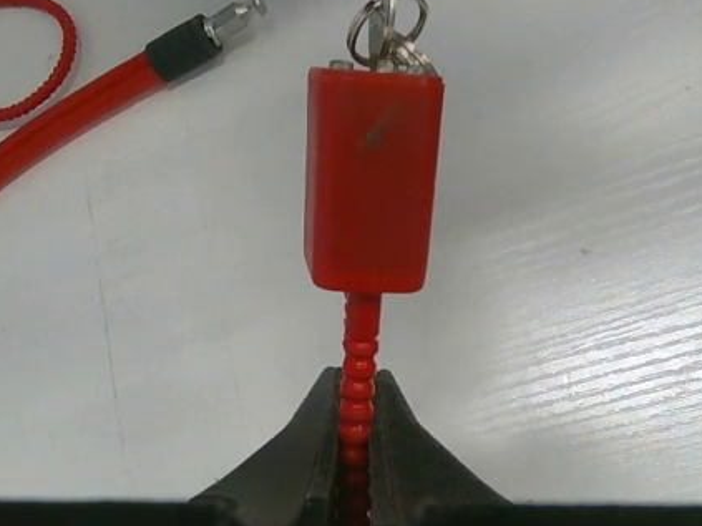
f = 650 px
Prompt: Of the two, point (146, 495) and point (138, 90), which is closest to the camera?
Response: point (146, 495)

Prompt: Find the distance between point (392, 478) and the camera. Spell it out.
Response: eighty-three millimetres

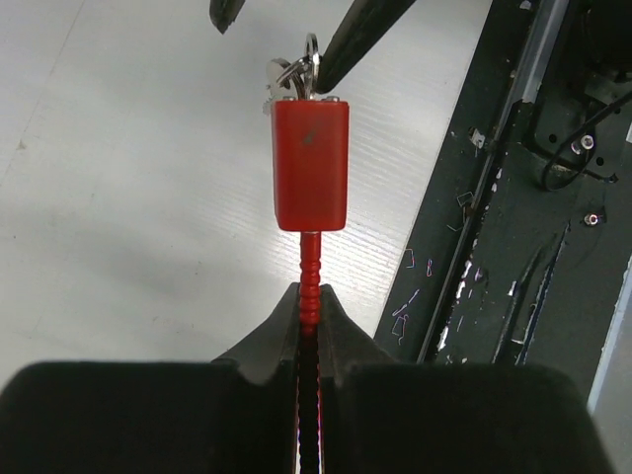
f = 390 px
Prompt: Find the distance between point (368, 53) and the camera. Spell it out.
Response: two hundred fifty-two millimetres

